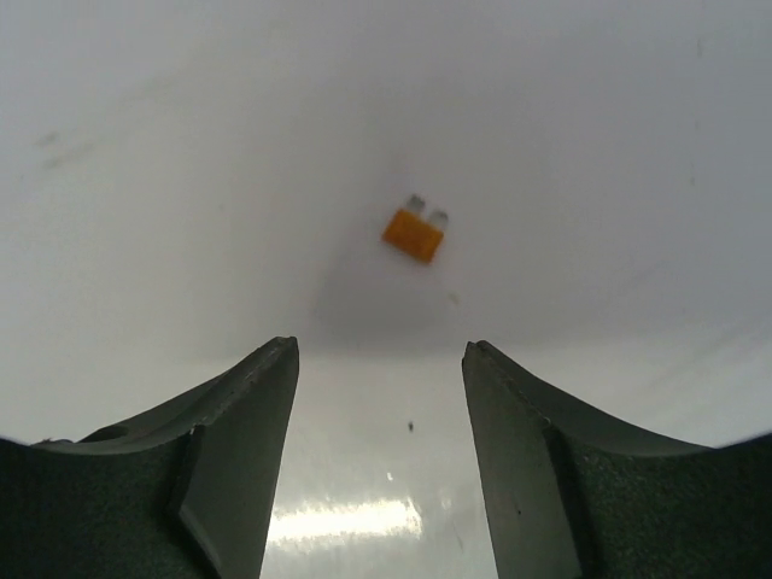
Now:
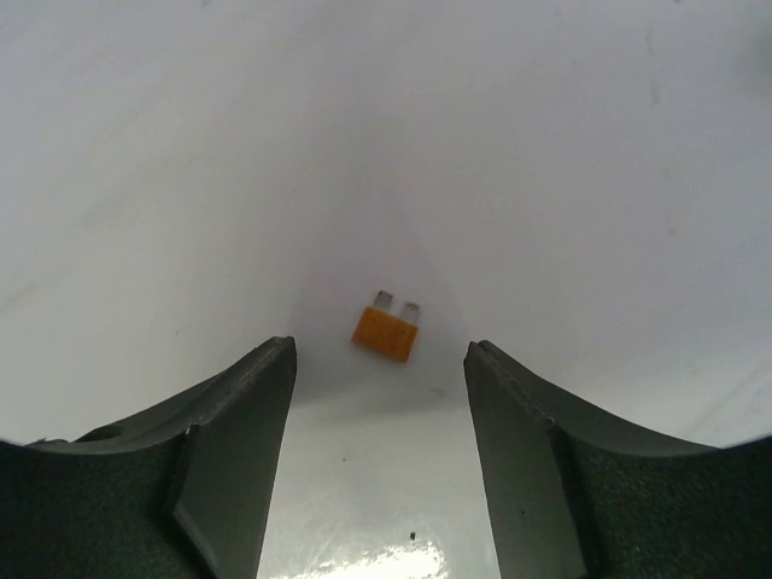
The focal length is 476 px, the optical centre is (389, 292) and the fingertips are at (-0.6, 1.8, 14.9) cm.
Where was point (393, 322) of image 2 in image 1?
[421, 227]
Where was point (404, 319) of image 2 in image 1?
[433, 224]
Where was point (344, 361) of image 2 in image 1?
[371, 259]
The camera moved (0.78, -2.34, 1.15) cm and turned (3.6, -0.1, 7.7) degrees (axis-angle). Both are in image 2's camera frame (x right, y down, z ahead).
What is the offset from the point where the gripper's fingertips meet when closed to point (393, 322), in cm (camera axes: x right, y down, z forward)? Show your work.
In image 1: (421, 227)
Lens distortion: small
Corrected for the turn = (421, 227) rotated by (-3.6, 0.1, -7.7) degrees = (415, 253)
Parallax in y = 253 - 322 = -69 px
Pixels from centre = 253 - 292 = -39 px
Depth = (focal length × move down - pixels from centre × move ahead) / parallax = (476 × (-2.34) - (-39) × 1.15) / (-69) = (-1113.84 - (-44.85)) / (-69) = -1068.99 / (-69) = 15.5 cm
Right of the camera = (x - centre x) × depth / focal length = (393 - 389) × 15.5 / 476 = 0.1 cm
Down from the camera = (y - centre y) × depth / focal length = (322 - 292) × 15.5 / 476 = 1.0 cm
Offset = (right, down, depth) - fingertips = (0.1, 1.0, 15.5) - (-0.6, 1.8, 14.9) = (0.7, -0.8, 0.6) cm
Between the fingers? maybe
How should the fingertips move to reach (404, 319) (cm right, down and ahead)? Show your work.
In image 1: (433, 224)
Lens distortion: small
Corrected for the turn = (433, 224) rotated by (-3.6, 0.1, -7.7) degrees = (426, 249)
Parallax in y = 249 - 319 = -70 px
Pixels from centre = 249 - 292 = -43 px
Depth = (focal length × move down - pixels from centre × move ahead) / parallax = (476 × (-2.34) - (-43) × 1.15) / (-70) = (-1113.84 - (-49.45)) / (-70) = -1064.39 / (-70) = 15.2 cm
Right of the camera = (x - centre x) × depth / focal length = (404 - 389) × 15.2 / 476 = 0.5 cm
Down from the camera = (y - centre y) × depth / focal length = (319 - 292) × 15.2 / 476 = 0.9 cm
Offset = (right, down, depth) - fingertips = (0.5, 0.9, 15.2) - (-0.6, 1.8, 14.9) = (1.1, -0.9, 0.3) cm
Between the fingers? maybe
